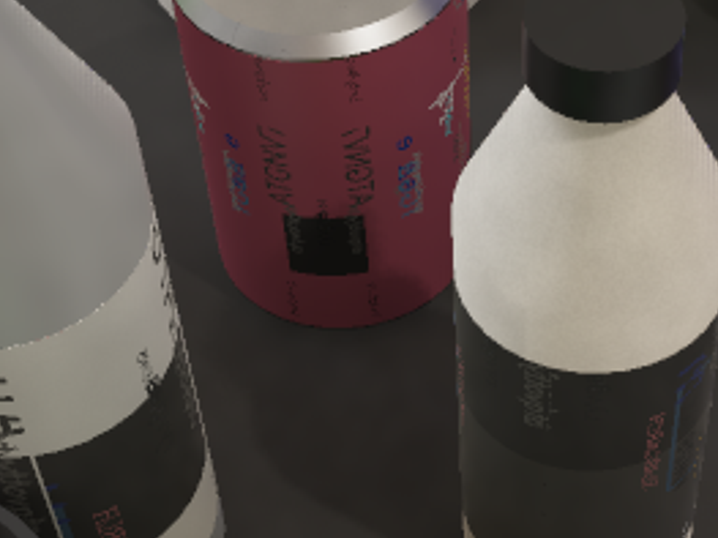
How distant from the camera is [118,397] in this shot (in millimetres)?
381

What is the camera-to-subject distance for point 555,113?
33.6 centimetres

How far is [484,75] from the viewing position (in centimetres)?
57.2

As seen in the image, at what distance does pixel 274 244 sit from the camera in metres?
0.482

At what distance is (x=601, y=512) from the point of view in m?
0.403
